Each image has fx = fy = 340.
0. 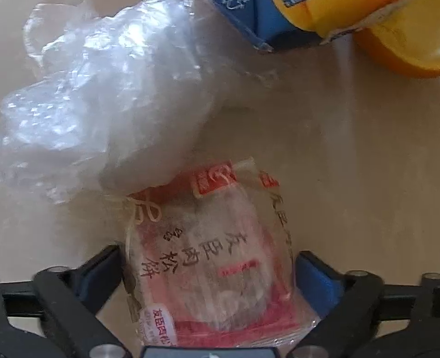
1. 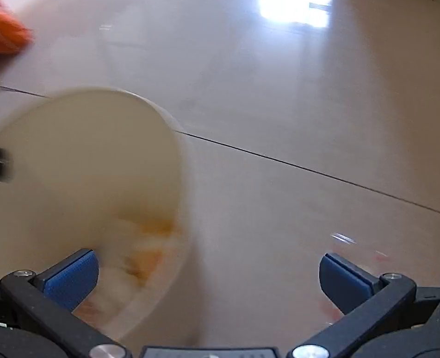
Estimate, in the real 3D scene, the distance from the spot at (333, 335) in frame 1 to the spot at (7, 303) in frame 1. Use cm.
8.2
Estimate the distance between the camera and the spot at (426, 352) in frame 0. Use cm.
5.1
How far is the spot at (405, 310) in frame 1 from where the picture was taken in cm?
7.7
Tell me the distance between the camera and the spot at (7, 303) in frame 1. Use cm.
7.5
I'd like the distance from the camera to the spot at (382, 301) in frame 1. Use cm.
7.5
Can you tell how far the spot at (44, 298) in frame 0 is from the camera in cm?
7.5
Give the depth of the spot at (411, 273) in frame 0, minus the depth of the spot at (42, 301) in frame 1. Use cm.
9.3
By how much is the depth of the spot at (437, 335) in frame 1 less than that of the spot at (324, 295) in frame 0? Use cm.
4.6
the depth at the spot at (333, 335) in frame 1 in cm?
6.4
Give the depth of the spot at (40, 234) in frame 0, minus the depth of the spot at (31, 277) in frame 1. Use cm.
7.7
